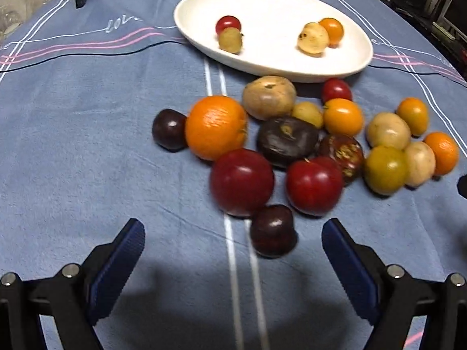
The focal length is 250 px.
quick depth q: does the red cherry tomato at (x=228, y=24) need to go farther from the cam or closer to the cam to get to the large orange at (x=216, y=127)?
closer
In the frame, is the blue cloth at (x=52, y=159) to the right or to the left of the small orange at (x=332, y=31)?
left
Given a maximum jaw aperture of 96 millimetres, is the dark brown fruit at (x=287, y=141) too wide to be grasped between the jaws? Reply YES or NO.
NO
